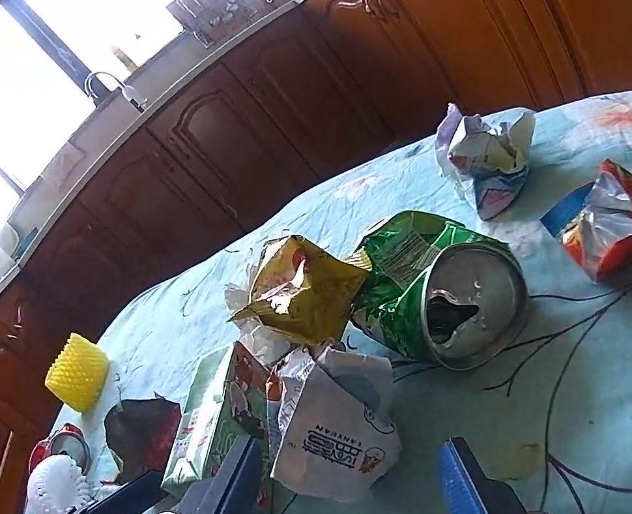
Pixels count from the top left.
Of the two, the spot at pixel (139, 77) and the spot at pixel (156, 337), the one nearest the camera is the spot at pixel (156, 337).
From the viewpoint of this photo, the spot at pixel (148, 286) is 55 in away.
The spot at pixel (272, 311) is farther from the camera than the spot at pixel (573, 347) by 2 in.
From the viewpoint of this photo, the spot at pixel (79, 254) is 50 in away.
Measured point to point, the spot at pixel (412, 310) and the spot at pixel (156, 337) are 15 in apart.
